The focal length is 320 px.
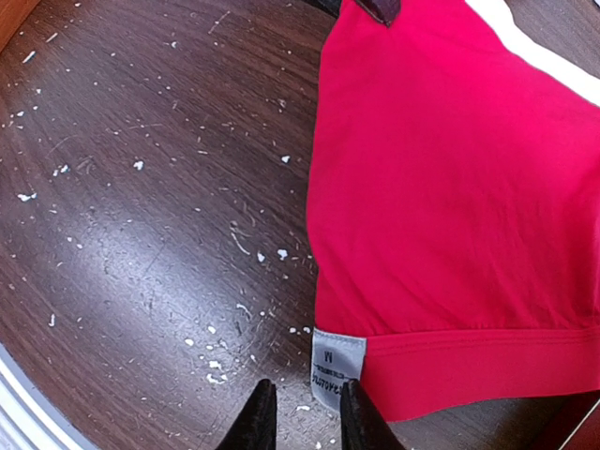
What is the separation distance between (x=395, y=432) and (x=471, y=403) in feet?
0.144

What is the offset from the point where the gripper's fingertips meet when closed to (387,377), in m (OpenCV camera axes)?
(0.035, 0.014, 0.035)

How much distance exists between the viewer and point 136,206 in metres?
0.139

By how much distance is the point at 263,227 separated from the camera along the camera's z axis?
139mm

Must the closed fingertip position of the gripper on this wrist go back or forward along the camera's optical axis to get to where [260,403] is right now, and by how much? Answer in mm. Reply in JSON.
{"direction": "back", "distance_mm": 17}

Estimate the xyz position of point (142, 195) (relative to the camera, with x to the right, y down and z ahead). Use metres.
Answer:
(-0.077, -0.013, 0.139)

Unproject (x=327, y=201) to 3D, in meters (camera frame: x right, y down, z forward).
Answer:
(0.010, -0.009, 0.138)

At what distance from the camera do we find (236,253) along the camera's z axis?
0.454ft

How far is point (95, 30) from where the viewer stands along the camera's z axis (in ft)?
0.477

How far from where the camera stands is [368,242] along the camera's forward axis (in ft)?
0.441

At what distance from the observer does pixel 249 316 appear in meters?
0.137

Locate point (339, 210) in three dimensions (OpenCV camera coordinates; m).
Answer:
(0.015, -0.005, 0.137)

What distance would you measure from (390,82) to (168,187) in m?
0.116

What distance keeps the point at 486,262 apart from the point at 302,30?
149 mm

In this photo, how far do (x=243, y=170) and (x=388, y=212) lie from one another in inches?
2.64

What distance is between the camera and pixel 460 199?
136mm

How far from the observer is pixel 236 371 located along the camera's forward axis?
0.135 metres

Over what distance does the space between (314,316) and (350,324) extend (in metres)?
0.016

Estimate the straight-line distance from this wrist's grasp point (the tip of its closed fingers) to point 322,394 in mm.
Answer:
47

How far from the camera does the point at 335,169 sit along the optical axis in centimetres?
13.8

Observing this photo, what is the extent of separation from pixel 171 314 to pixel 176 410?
51mm

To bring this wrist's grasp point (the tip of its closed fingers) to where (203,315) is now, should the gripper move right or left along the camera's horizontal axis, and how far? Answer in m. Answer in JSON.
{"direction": "left", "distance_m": 0.047}
